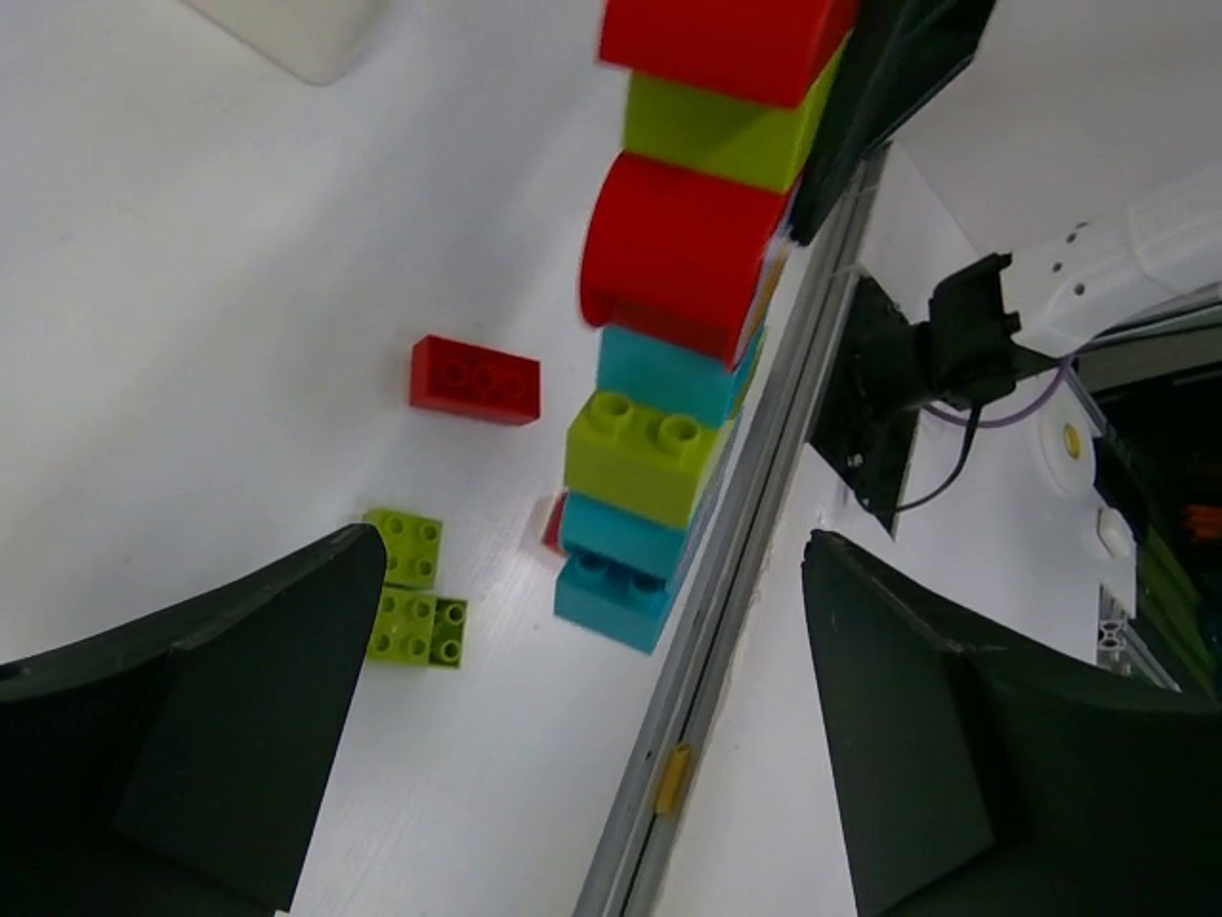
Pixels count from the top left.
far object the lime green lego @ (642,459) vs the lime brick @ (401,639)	The lime brick
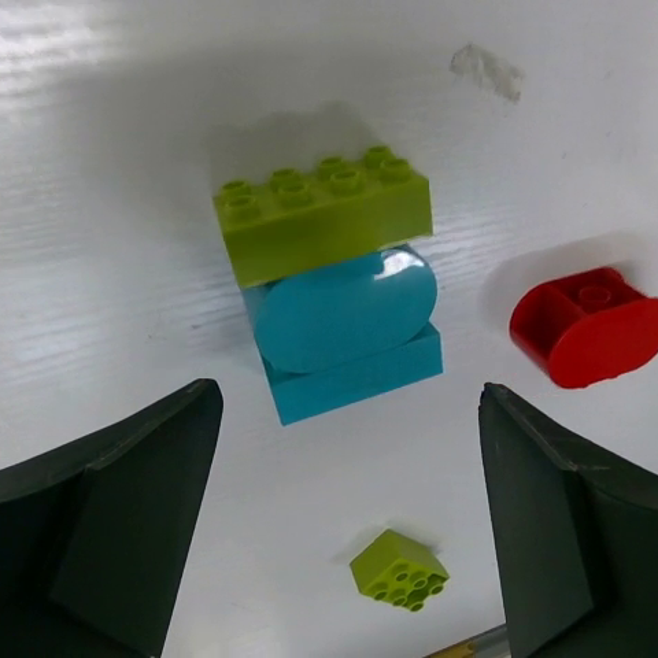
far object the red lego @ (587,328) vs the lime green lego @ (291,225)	The red lego
